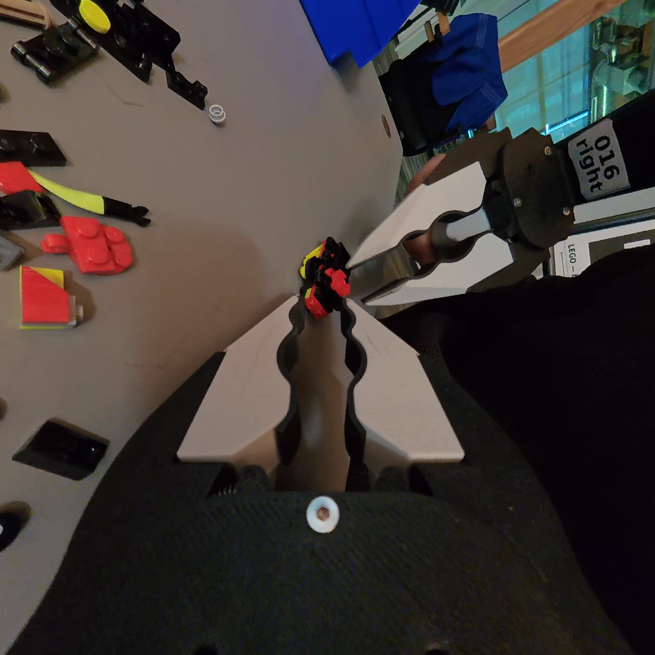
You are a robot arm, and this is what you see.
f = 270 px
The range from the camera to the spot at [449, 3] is 41 inches.
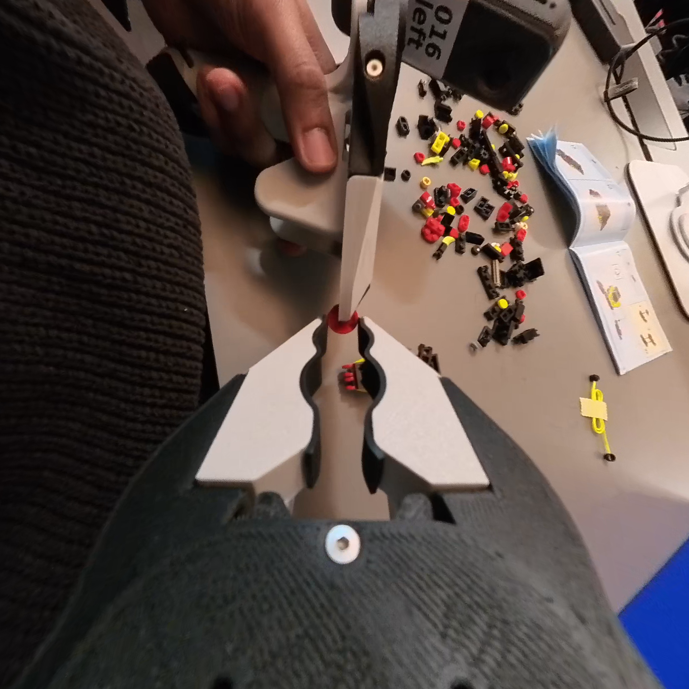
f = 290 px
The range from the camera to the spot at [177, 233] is 4 inches.
